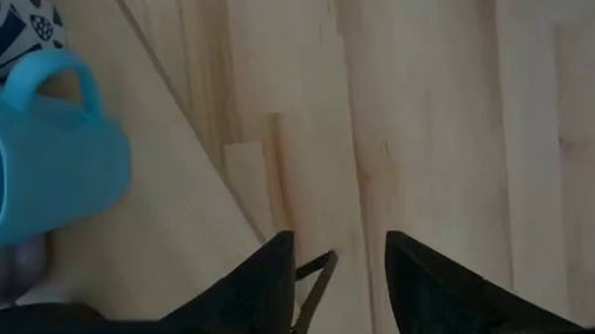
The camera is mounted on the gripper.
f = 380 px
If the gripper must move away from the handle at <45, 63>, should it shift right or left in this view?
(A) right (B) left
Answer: A
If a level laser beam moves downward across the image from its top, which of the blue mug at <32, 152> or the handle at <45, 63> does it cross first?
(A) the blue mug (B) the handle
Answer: B
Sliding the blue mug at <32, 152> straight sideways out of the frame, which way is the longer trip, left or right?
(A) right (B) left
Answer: A
